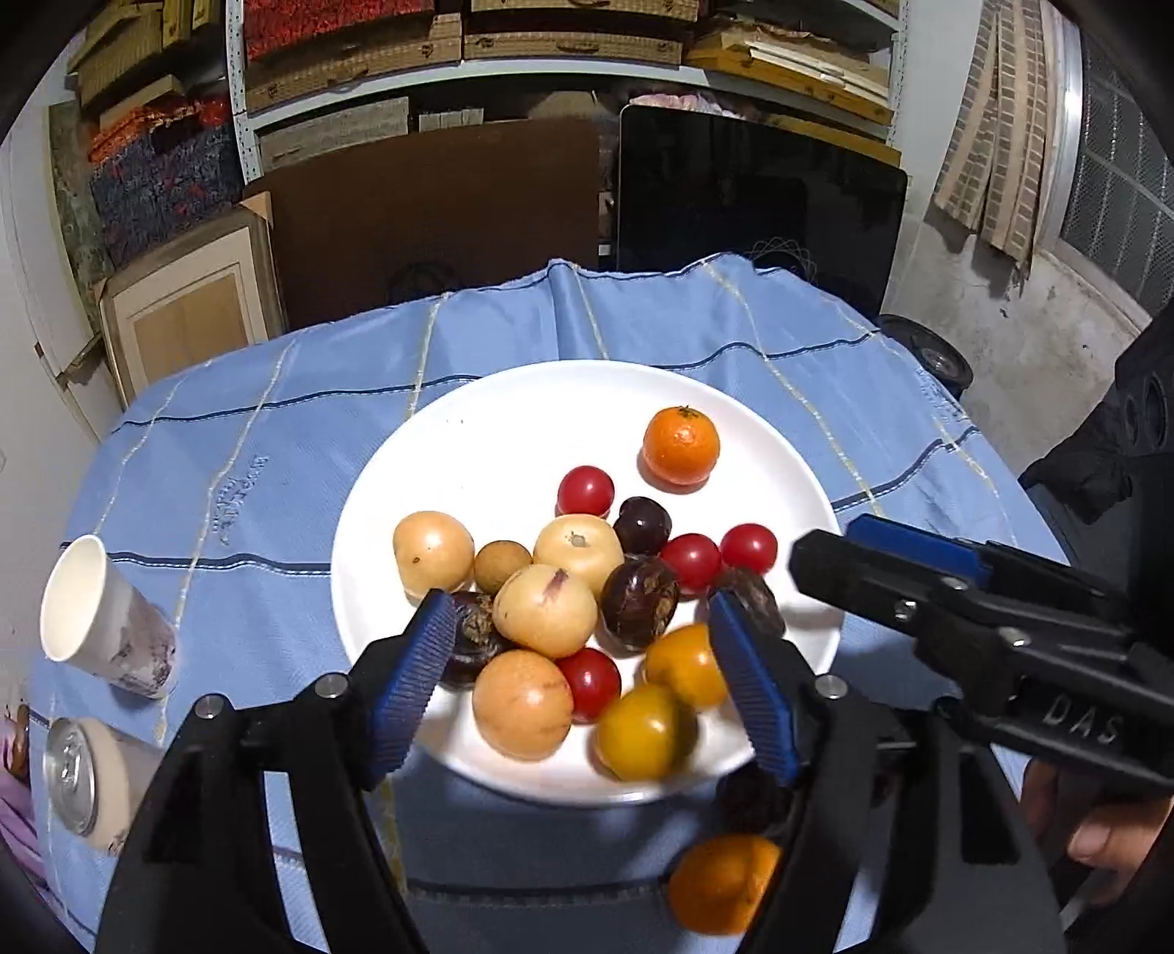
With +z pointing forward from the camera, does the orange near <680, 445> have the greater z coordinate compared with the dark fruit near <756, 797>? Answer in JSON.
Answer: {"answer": "yes"}
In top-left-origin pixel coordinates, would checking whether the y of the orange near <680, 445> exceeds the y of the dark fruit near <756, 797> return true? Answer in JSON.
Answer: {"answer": "no"}
